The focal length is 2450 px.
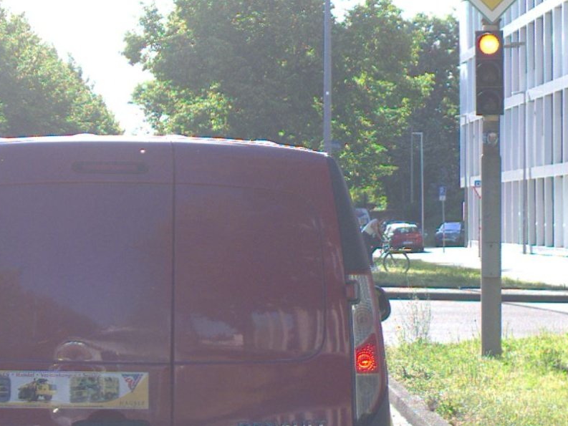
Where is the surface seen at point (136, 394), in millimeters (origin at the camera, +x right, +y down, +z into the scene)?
(-450, 548, 7459)

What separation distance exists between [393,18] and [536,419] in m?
50.2

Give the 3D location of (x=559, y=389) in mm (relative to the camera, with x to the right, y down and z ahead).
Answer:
(2173, 1384, 19428)

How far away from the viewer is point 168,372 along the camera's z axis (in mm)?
7445

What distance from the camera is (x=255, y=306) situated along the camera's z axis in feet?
24.6

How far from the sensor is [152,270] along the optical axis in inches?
294

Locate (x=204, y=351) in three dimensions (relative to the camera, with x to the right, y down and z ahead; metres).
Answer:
(-0.24, 0.42, 7.50)

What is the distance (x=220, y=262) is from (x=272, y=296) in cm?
19

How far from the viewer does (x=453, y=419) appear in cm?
1743

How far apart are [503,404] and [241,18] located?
5167cm

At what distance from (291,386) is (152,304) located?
0.49 metres

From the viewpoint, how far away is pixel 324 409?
752 centimetres

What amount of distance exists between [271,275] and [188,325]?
0.30 meters

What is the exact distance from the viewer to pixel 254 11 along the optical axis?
217ft

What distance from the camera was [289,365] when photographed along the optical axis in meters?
7.49

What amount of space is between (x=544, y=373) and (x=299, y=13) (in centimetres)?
4585

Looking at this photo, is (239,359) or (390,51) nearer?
(239,359)

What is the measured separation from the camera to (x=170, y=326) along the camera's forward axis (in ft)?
24.9

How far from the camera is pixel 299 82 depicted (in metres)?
66.4

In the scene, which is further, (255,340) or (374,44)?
(374,44)
